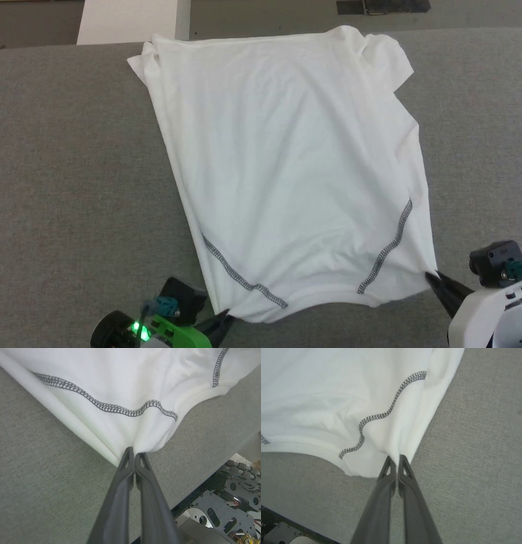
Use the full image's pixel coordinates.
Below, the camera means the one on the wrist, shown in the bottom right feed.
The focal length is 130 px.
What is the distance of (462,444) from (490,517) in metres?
0.084

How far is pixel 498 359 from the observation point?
179 millimetres

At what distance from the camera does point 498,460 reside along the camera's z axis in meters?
0.152

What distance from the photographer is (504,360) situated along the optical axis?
178 mm

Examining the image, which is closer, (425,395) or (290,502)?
(425,395)

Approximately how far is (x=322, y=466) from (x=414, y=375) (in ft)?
0.499

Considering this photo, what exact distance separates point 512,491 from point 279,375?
33.4 centimetres

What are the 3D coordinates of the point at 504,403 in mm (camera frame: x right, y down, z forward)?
(143, -54, 164)

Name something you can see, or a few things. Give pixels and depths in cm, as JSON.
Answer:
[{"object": "garment", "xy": [331, 402], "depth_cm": 16.7}]

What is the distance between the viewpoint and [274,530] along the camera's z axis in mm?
414

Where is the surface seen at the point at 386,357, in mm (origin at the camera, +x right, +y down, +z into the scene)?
(-7, -119, 178)

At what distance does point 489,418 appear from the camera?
0.161m

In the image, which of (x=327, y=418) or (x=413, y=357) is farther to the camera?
(x=327, y=418)

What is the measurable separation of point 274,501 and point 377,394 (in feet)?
0.641

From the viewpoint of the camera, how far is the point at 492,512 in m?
0.143

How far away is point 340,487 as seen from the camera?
6.46 inches

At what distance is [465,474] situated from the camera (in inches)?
5.95
